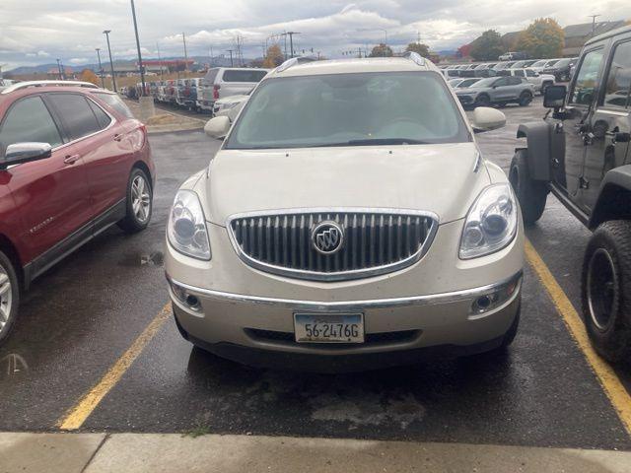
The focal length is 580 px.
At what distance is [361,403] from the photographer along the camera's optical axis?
124 inches

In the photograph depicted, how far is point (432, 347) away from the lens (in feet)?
9.48

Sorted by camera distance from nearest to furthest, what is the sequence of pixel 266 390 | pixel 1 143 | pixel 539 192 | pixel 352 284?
pixel 352 284 < pixel 266 390 < pixel 1 143 < pixel 539 192

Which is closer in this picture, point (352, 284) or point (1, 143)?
point (352, 284)

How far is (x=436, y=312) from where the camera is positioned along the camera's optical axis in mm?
2781

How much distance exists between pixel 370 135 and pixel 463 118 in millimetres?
694

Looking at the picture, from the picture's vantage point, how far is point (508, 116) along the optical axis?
22812 millimetres

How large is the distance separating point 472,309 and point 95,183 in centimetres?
398

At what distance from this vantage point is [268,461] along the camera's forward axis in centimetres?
269

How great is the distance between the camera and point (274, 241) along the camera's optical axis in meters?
2.86

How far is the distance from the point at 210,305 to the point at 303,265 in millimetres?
527

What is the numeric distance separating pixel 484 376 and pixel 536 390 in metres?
0.30

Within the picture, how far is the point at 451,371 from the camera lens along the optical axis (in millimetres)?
3434

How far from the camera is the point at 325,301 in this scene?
9.07ft

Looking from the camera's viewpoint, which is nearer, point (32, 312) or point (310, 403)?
point (310, 403)

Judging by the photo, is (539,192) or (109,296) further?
(539,192)

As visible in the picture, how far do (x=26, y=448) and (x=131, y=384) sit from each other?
2.22 feet

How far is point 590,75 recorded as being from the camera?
473cm

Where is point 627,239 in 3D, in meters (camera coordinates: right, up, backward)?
(1.70, -0.02, -3.15)

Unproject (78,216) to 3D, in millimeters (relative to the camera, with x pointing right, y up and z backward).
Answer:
(-2108, 180, -5145)

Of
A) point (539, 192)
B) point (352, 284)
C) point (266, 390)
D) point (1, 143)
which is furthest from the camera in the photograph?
point (539, 192)

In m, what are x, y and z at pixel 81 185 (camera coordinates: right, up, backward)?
(-2.10, 0.45, -5.18)

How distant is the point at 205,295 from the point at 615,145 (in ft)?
9.04
